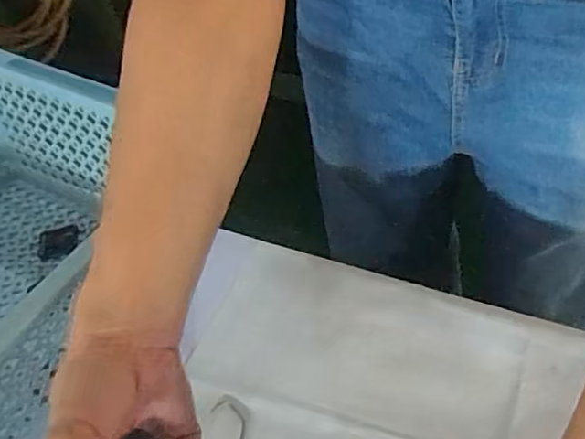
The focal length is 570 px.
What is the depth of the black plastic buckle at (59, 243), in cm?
46.9
